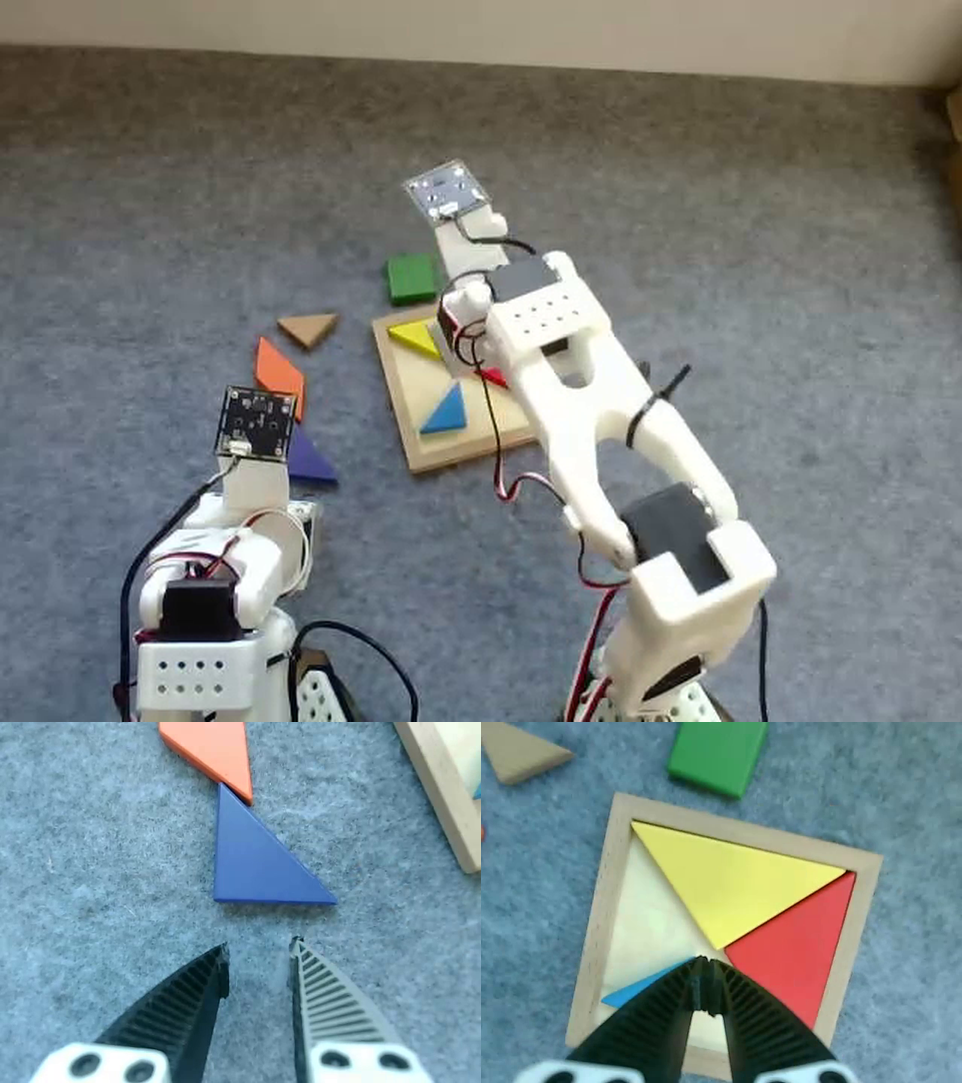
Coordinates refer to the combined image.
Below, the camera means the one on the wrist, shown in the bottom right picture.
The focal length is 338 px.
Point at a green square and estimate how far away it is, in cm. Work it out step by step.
Location: (718, 751)
Opposite edges: (676, 735), (756, 762)
Apparent size = √((756 - 676)² + (762 - 735)²) = 84 px
True size ≈ 3.6 cm
Distance = focal length · true size / apparent size = 338 · 3.6 / 84 = 14.5 cm
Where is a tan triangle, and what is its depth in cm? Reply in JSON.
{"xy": [519, 751], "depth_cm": 14.4}
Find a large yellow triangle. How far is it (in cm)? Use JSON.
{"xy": [732, 884], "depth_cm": 15.0}
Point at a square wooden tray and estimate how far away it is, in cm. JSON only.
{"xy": [599, 924], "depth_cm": 15.5}
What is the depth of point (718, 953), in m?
0.162
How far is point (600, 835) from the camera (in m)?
0.157
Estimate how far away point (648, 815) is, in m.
0.148
